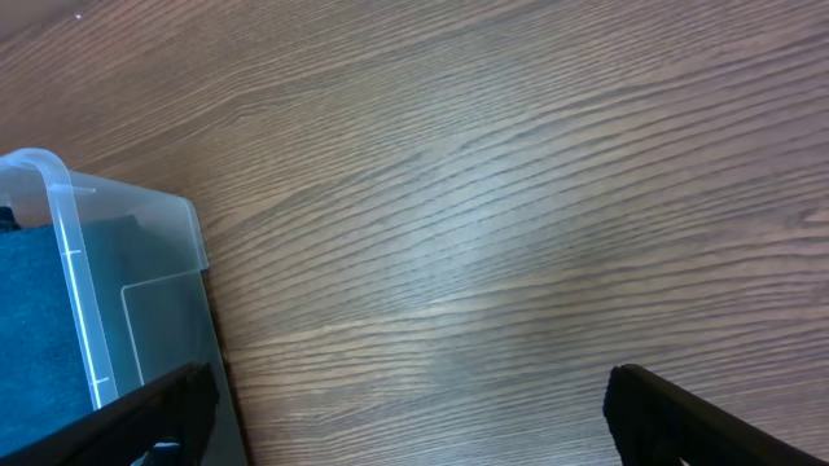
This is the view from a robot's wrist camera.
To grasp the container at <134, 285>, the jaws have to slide left.
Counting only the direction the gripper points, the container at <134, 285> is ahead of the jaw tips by 7.3 in.
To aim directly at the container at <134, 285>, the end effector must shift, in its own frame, down.
